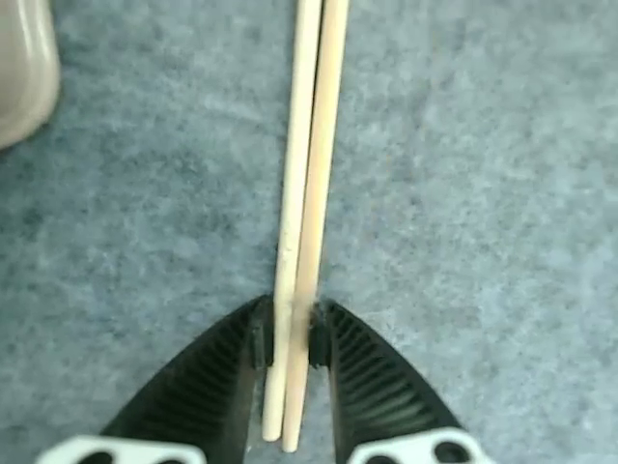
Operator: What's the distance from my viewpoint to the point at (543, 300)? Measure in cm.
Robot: About 12.3 centimeters.
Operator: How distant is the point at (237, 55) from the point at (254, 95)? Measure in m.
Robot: Approximately 0.010 meters.
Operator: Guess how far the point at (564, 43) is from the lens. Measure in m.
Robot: It's about 0.109 meters away.
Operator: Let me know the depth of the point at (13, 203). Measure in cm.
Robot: The camera is 10.7 centimeters from the point at (13, 203).
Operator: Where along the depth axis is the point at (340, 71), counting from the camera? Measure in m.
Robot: Looks like 0.106 meters.
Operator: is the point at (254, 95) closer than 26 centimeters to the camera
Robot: Yes
